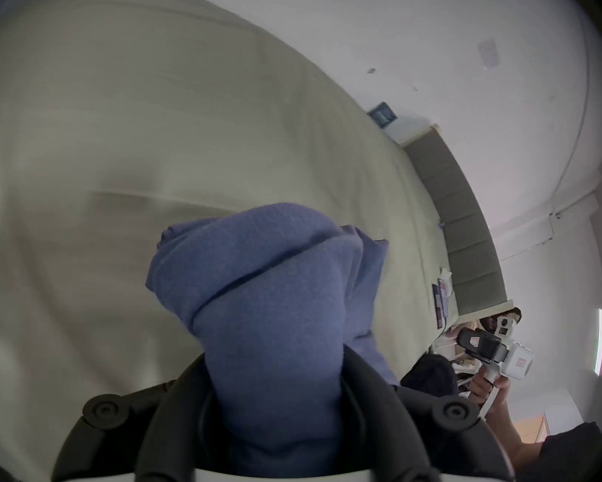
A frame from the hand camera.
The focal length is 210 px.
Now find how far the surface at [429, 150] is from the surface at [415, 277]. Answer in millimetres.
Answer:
About 1059 millimetres.
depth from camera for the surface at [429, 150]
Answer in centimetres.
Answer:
About 112.2 centimetres.
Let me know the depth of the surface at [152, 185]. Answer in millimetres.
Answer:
About 127 millimetres.
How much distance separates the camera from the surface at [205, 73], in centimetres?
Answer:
About 19.9 centimetres.
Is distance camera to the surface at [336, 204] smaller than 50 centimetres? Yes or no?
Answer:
Yes.
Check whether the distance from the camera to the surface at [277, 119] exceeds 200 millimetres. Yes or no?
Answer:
Yes.
